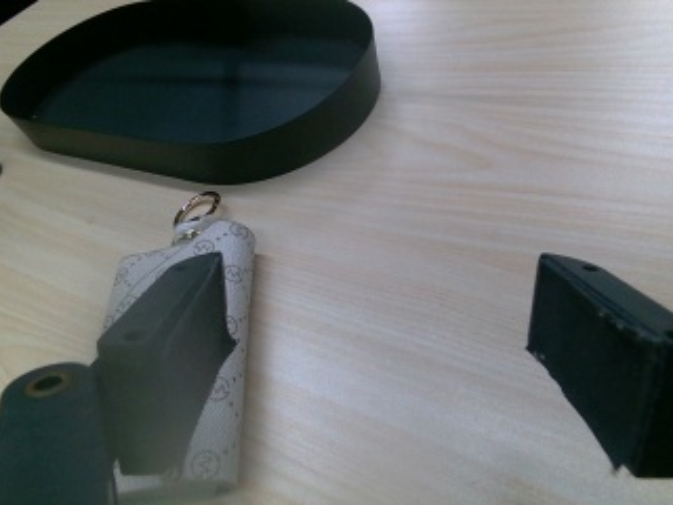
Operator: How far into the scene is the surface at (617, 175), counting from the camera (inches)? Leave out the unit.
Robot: 7.8
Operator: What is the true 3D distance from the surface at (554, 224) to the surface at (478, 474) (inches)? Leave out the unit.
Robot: 4.2
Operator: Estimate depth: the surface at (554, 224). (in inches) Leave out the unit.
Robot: 7.5
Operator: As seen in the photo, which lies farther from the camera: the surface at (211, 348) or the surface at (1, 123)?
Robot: surface at (1, 123)
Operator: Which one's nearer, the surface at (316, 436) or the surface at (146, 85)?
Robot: surface at (316, 436)
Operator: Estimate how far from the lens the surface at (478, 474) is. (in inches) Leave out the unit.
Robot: 5.6
